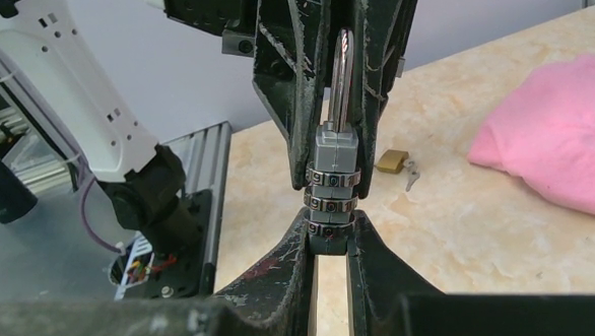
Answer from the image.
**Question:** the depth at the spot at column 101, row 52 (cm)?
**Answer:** around 78.3 cm

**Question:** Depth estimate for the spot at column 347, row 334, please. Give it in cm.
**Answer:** around 42.0 cm

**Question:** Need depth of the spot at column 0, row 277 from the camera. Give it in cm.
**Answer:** around 72.1 cm

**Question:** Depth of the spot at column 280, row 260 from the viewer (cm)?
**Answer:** around 9.8 cm

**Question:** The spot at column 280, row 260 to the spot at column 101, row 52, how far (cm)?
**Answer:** around 79.0 cm

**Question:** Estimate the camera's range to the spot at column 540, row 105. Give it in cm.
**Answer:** around 50.9 cm

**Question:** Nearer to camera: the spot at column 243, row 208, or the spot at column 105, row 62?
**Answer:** the spot at column 243, row 208

